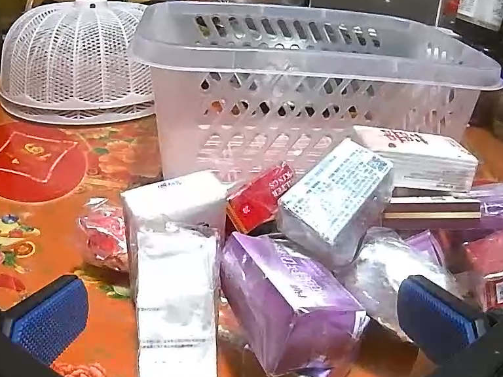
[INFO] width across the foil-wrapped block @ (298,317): 4.5 cm
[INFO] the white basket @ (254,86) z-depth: 32.8 cm
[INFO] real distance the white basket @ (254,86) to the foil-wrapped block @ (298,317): 18.7 cm
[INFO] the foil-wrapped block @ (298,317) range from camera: 17.9 cm
